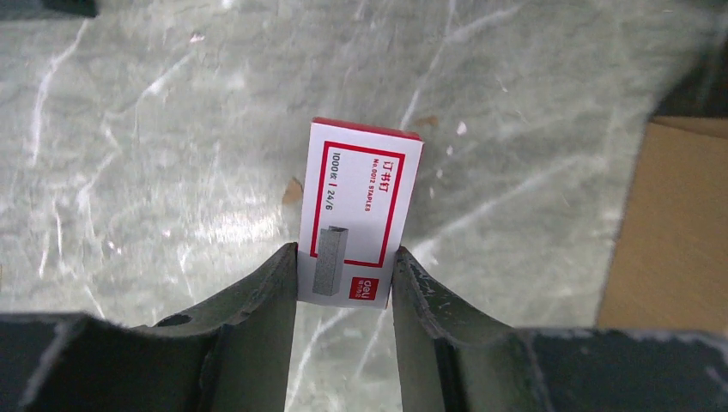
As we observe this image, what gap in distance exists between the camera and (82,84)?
0.141m

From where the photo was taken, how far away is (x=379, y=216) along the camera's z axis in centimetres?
12.5

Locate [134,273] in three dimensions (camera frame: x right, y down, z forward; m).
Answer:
(-0.107, 0.031, 0.173)

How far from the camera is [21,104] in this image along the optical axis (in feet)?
0.469

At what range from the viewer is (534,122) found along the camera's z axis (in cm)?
15.5

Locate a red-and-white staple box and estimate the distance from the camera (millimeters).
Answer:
(360, 215), 125 millimeters

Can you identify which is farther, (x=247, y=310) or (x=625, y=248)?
(x=625, y=248)

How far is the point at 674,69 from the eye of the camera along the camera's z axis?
0.149 meters

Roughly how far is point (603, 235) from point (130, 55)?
218 mm

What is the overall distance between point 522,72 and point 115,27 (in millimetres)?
155

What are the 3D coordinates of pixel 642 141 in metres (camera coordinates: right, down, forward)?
(0.121, -0.029, 0.158)

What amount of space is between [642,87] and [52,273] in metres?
0.272

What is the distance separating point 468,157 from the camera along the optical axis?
159 millimetres

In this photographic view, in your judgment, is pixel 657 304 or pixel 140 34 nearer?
pixel 140 34

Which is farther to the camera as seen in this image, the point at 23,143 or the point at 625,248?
the point at 625,248

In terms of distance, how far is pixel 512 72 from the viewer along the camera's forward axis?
147 mm

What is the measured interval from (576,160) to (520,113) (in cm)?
3.5

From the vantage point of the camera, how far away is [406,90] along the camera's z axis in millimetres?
148
